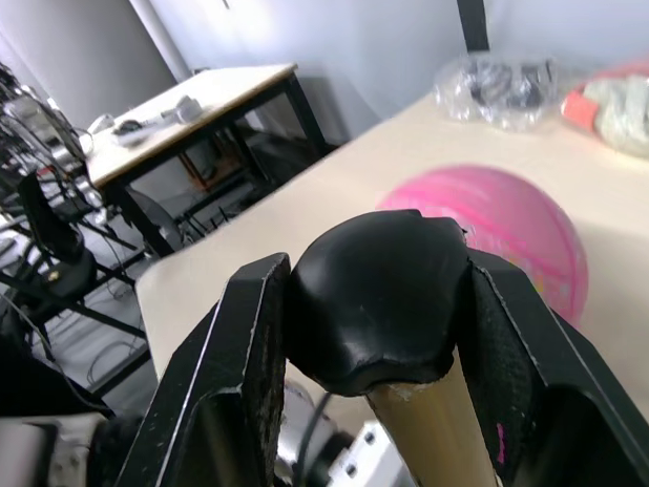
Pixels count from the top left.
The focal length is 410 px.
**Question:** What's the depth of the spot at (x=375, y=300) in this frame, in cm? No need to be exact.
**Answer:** 8 cm or so.

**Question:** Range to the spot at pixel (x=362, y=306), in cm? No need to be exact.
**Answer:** It's about 8 cm away.

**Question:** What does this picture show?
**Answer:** A black gripper holds an object with a rounded black top and a tan shaft above a pale table, with a pink ball behind it and another table in the background.

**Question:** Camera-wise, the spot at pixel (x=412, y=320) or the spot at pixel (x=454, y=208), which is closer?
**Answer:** It looks like the spot at pixel (x=412, y=320) is nearer.

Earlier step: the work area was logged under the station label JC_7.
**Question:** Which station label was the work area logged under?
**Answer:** The work area was logged under station label JC_7.

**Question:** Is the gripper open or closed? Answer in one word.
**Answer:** Closed

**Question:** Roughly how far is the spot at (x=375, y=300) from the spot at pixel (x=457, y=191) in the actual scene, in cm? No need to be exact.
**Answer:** The distance is about 22 cm.

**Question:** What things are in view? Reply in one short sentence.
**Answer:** I can see a gripper, a black and tan object, a pink ball, a clear plastic bag, two tables and some black chairs.

